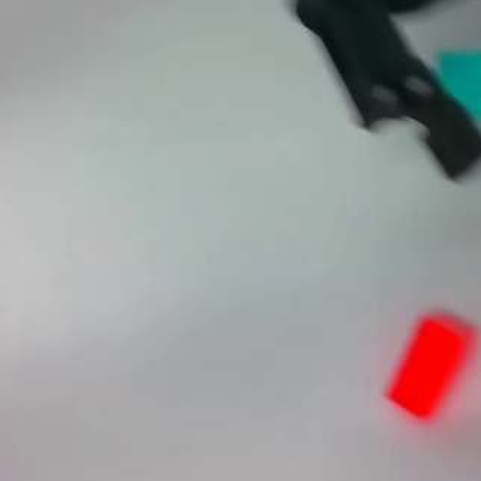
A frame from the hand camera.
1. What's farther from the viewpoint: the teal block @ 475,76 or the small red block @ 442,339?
the teal block
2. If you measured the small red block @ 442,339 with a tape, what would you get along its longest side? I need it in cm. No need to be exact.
It's about 4cm long.
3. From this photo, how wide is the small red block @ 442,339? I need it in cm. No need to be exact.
Something like 2cm.
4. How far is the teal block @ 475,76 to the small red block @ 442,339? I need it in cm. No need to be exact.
Straight line: 12cm.
